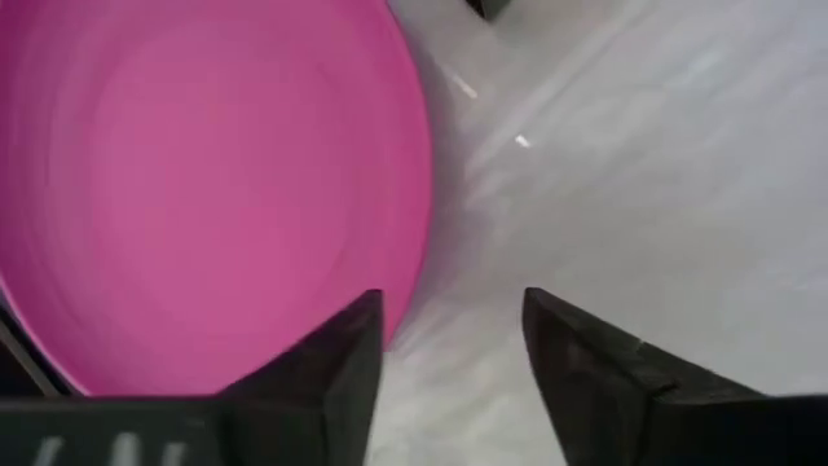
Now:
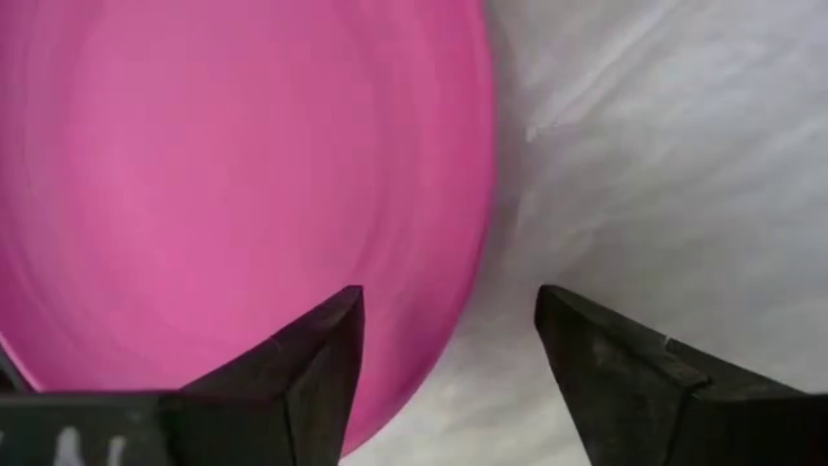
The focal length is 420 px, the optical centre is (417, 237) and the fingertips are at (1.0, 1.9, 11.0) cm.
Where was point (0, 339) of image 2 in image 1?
[27, 328]
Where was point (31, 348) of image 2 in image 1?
[52, 341]
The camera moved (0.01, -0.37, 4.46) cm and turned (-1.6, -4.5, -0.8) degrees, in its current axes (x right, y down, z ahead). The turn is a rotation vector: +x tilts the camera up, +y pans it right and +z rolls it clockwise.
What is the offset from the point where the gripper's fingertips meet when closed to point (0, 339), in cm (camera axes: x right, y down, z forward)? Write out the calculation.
In image 1: (27, 328)
Lens distortion: small
With the camera's turn undone = (27, 328) rotated by (1.6, 4.5, 0.8) degrees = (85, 305)
Parallax in x = 85 - 0 = 85 px
Pixels from centre = 85 - 417 = -332 px
Depth = (focal length × move right - pixels from centre × move ahead) / parallax = (420 × 0.01 - (-332) × 4.46) / 85 = (4.2 - (-1480.72)) / 85 = 1484.92 / 85 = 17.5 cm
Right of the camera ≈ -17.6 cm
Down from the camera ≈ 4.3 cm
Offset = (right, down, depth) - fingertips = (-17.6, 4.3, 17.5) - (1.0, 1.9, 11.0) = (-18.6, 2.4, 6.5) cm
Is that point where the fingertips would close? no
